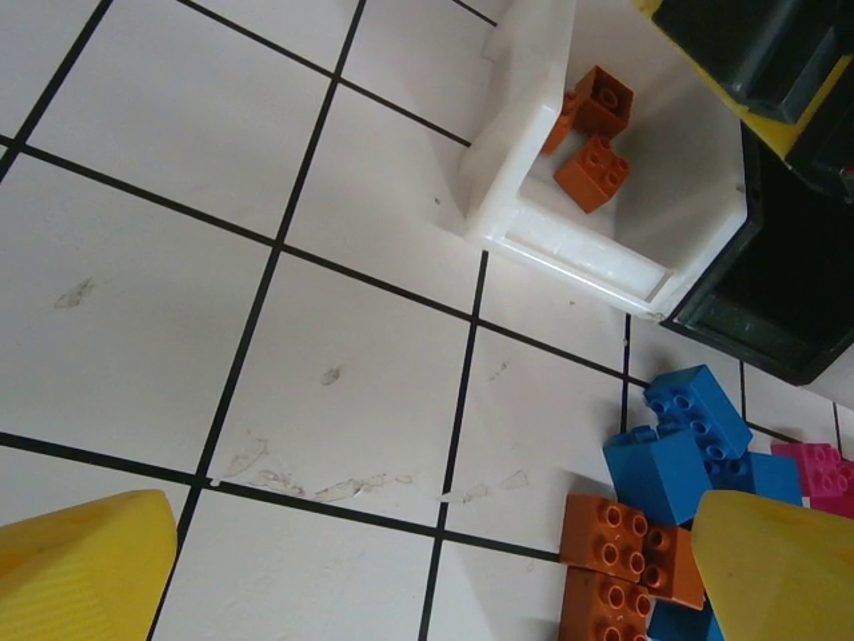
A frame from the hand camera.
Tell me the sideways offset of the orange brick located at (606, 608) relative to the end effector. Write numbers in words.
Answer:
right by eight centimetres
How far are the pincers' tips from the orange-brown lego located at (603, 530)? Write numbers in words.
Answer:
seventeen centimetres
How far is the white bin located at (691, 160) from the end of the gripper fingers? Write numbers in words.
Answer:
twenty-seven centimetres
wrist cam: the orange brick located at (606, 608) above or below the jaws' center line, how far
Write numbers in words.
Answer:
down by fourteen centimetres
